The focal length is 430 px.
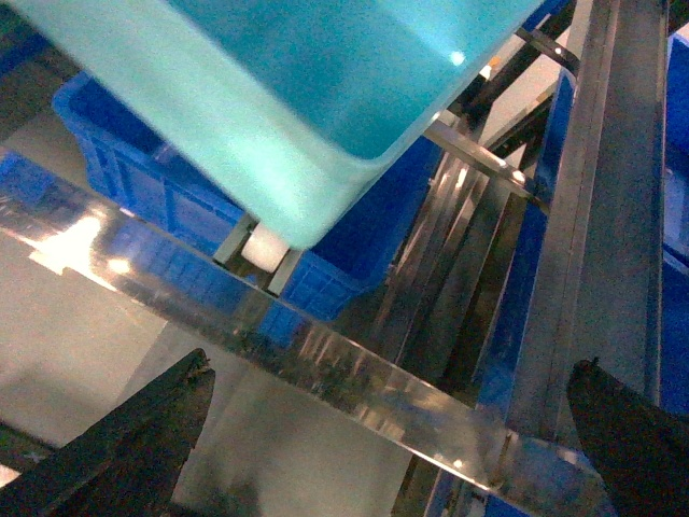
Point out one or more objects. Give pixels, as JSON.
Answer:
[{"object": "aqua tub", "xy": [303, 97]}]

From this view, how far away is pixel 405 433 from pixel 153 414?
0.171 metres

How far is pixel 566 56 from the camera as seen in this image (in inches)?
19.07

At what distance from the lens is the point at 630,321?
25.5 centimetres

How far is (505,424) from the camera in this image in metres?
0.239

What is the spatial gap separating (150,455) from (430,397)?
0.593 ft

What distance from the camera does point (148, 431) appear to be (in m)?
0.073

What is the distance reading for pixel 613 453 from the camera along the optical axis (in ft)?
0.279

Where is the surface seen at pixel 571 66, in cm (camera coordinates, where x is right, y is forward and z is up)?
(23.6, 46.8, 21.9)

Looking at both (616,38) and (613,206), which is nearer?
(613,206)

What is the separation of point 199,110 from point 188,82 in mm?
15

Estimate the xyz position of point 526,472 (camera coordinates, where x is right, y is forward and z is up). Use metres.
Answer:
(0.090, 0.224, -0.107)

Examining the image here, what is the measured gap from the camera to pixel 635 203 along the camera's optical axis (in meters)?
0.304

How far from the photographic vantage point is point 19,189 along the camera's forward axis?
0.201 meters

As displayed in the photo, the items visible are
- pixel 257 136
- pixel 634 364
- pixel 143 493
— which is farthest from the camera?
pixel 634 364

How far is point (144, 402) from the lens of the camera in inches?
3.12

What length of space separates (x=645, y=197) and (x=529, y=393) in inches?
6.74
